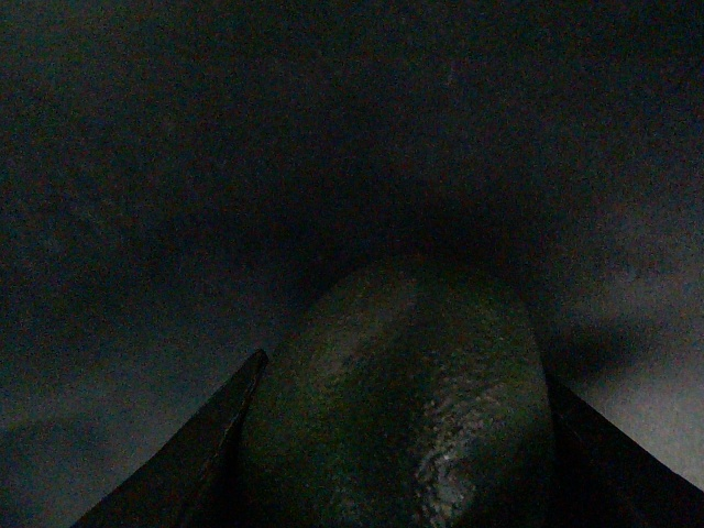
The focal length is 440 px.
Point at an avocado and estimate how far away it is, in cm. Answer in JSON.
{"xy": [407, 408], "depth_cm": 6.1}
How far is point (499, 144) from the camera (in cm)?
10.6
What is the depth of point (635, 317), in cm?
10.3
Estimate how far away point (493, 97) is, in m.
0.10
